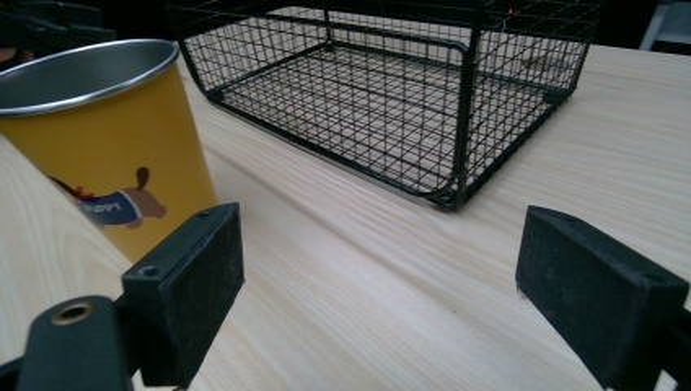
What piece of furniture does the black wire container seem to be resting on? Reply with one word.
Table
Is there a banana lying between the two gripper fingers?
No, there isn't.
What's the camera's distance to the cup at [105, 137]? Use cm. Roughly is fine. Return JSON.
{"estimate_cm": 14}
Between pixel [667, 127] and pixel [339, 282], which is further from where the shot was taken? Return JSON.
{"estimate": "pixel [667, 127]"}
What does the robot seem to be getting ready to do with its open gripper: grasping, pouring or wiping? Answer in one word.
Grasping
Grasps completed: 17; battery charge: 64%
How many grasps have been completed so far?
17 grasps
